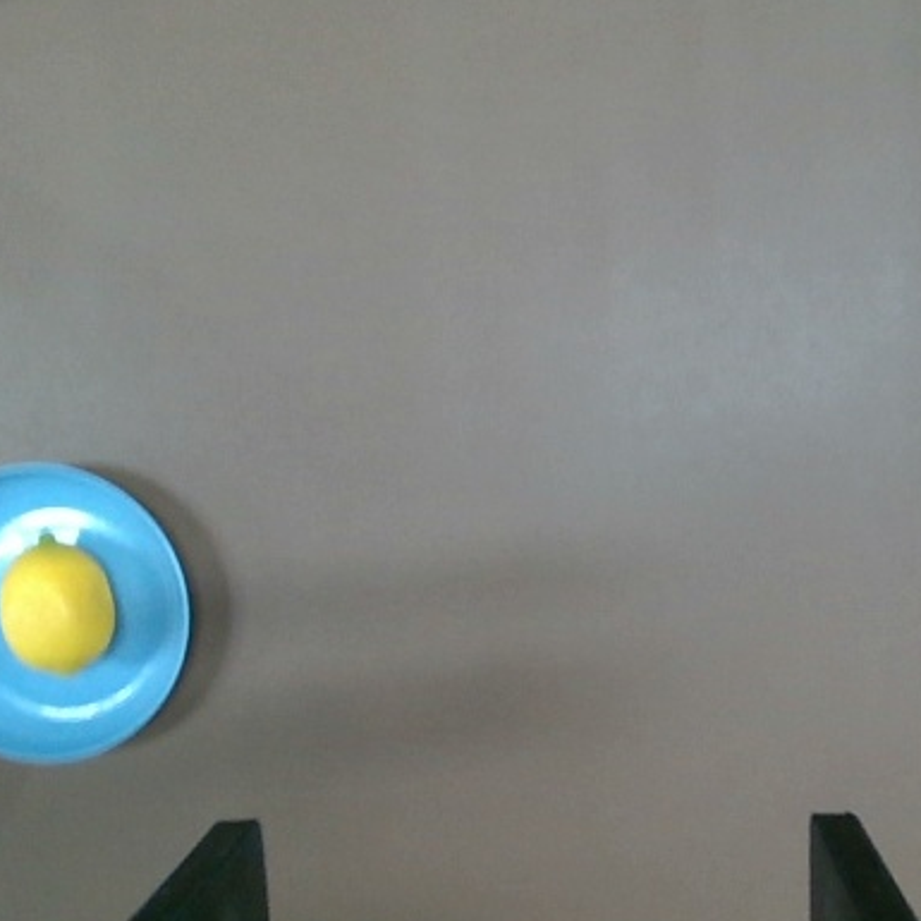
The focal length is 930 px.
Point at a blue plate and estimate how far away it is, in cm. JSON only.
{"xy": [17, 714], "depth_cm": 62.6}
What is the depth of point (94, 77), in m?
0.61
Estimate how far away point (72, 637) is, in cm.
57.6
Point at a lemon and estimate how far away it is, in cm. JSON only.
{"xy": [56, 594], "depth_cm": 57.2}
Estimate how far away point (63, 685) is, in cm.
62.8
